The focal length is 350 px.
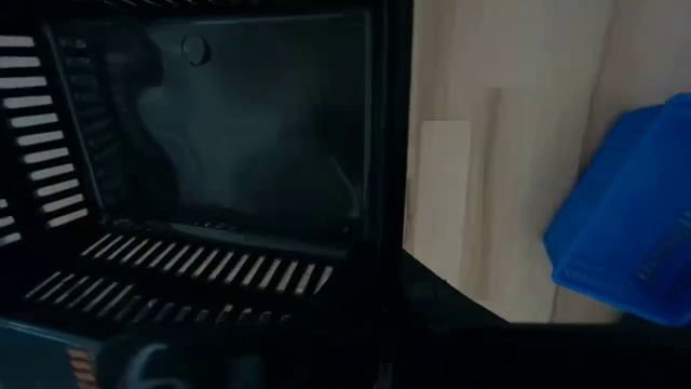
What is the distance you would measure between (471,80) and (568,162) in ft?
0.364

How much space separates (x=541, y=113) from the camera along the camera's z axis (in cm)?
28.6

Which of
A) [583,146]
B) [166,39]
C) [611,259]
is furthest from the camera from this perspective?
[611,259]

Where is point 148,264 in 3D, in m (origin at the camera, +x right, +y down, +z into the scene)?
(-0.116, 0.038, 0.201)

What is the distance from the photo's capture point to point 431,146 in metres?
0.302

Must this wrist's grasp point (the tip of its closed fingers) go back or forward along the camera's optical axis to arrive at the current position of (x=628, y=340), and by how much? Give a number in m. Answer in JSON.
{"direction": "back", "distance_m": 0.074}

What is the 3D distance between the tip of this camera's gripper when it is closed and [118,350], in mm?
82

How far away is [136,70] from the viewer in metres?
0.201

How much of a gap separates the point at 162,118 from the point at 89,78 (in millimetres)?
50

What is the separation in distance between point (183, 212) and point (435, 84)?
214 mm

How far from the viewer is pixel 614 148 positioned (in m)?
0.268

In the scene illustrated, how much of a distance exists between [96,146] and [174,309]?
0.401 ft

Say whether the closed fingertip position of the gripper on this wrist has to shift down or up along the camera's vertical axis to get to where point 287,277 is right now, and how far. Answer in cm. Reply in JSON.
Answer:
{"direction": "down", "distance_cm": 2.5}

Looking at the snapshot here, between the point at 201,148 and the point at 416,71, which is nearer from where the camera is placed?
the point at 201,148

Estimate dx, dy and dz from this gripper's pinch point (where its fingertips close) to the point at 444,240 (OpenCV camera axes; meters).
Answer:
(0.080, 0.021, 0.220)

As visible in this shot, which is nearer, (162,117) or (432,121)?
(162,117)

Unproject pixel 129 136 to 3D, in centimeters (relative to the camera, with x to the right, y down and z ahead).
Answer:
(-13.7, -3.8, 21.8)

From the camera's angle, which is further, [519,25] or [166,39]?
[519,25]

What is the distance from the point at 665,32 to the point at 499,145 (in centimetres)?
14.0

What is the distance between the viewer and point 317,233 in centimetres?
20.9

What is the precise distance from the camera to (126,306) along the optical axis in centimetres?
17.4

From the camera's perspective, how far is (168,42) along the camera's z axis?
192 mm

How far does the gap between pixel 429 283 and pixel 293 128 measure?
138 mm

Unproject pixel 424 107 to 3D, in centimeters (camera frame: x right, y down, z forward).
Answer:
(6.4, -7.5, 29.2)

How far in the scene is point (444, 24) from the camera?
27.1cm

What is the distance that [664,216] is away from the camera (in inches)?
11.95

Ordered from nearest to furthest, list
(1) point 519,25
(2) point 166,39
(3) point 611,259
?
(2) point 166,39 → (1) point 519,25 → (3) point 611,259
